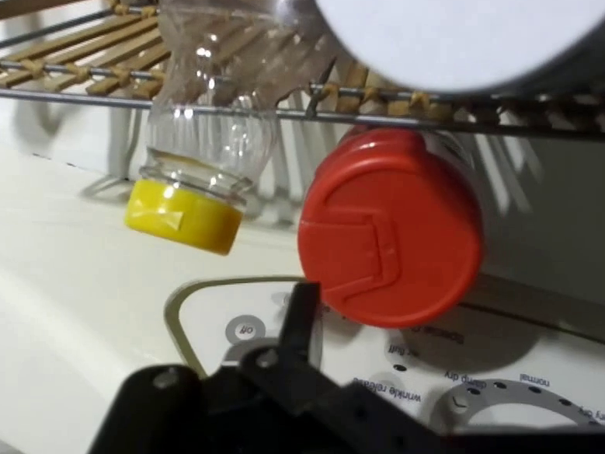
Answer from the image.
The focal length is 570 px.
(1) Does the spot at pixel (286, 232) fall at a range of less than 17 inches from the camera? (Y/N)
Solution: Y
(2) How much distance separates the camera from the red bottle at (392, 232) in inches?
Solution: 7.4 inches
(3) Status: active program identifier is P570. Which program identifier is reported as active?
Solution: P570
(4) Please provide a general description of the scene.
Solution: Several containers rest on or hang around a shelf made of metal wire and light brown slats, above a white appliance with printed controls. A dark gripper extends into the view from the bottom edge. The printed text on the appliance appears upside down.
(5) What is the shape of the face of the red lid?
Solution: Round
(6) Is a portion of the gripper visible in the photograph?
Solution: Yes, a portion of the gripper is visible.
